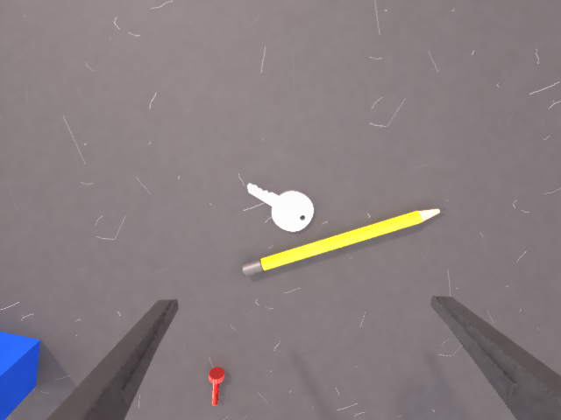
Tell me the distance from the viewpoint to the pencil seen at (x=337, y=241). Reply in plain English.
19cm.
I need to know which of the spot at pixel (x=252, y=138) and the bolt seen at (x=216, y=379) is farther from the camera. Reply in plain English.
I think the bolt seen at (x=216, y=379).
please estimate depth for the key seen at (x=286, y=207)
Reply in plain English.
The key seen at (x=286, y=207) sits about 18cm away.
What is the depth value of the spot at pixel (x=127, y=317)? Reply in plain English.
That's 20cm.
Which one is farther, camera-wise: the spot at pixel (x=427, y=233) or the spot at pixel (x=123, y=107)? Reply in plain English.
Probably the spot at pixel (x=427, y=233).
What is the depth value of the spot at pixel (x=30, y=171)? Reply in plain English.
I'd say 17cm.
